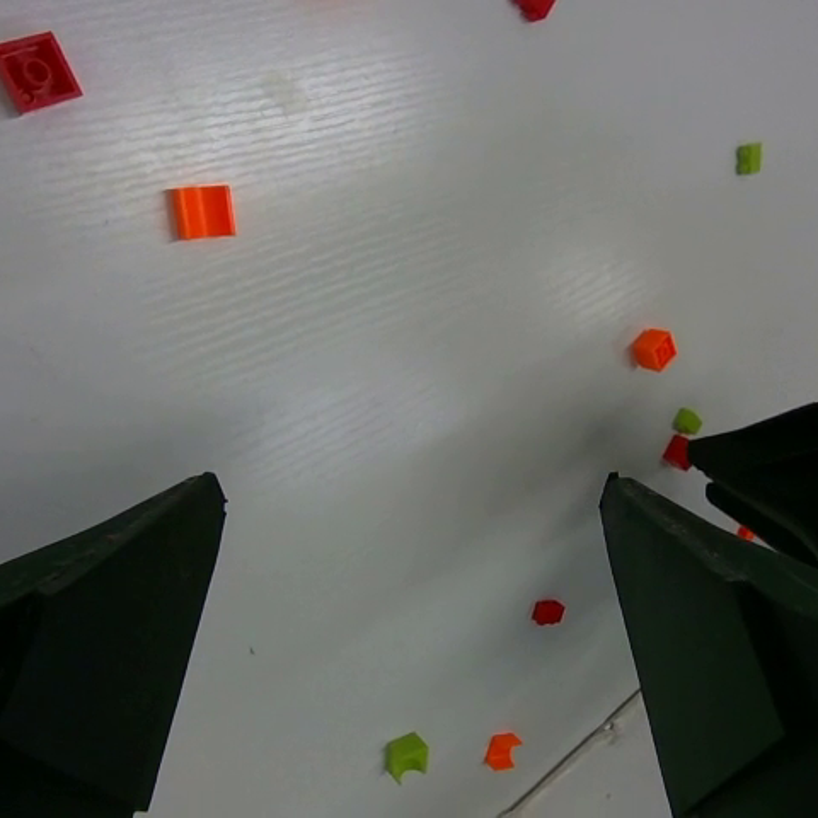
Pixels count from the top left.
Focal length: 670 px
How wide does the orange lego at pixel [203, 212] measure? Round it.
Around 2 centimeters across.
How far back from the lens is the orange lego at pixel [203, 212]? Round it.
Close to 21 centimeters.
